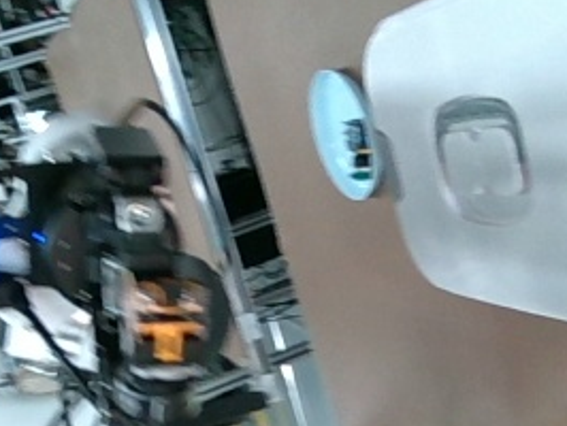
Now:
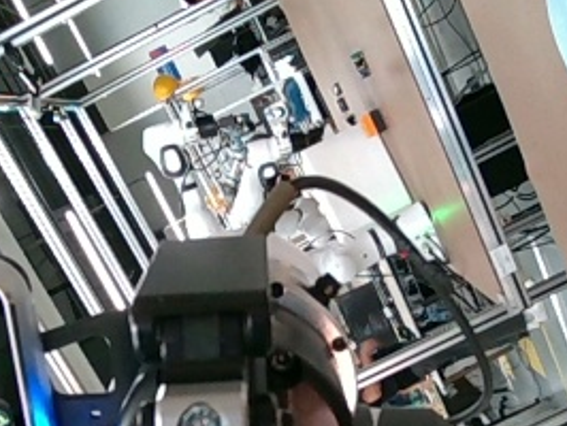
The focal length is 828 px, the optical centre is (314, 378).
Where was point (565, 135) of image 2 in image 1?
[317, 218]
